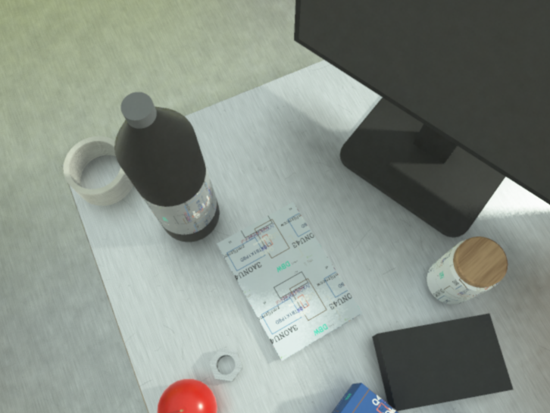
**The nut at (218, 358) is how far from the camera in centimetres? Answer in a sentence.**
It's roughly 69.2 centimeters from the lens.

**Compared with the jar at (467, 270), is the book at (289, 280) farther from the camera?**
yes

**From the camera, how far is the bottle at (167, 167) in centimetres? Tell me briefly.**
53.9 centimeters from the camera.

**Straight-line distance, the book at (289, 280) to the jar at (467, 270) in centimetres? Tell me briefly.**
Estimated: 23.5 centimeters.

